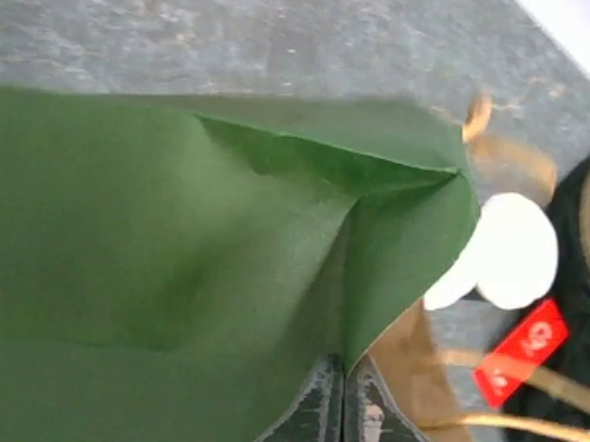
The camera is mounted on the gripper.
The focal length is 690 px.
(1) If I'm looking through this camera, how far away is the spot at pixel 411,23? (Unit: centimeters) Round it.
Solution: 64 centimeters
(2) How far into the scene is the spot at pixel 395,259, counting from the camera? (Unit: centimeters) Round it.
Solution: 15 centimeters
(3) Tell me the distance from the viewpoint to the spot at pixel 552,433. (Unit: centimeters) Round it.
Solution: 67 centimeters
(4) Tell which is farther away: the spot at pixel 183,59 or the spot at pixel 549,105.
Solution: the spot at pixel 549,105
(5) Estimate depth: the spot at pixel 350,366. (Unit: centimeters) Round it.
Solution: 14 centimeters
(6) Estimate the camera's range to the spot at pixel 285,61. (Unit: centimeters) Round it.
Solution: 54 centimeters
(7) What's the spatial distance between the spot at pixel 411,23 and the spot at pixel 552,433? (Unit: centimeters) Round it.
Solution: 43 centimeters
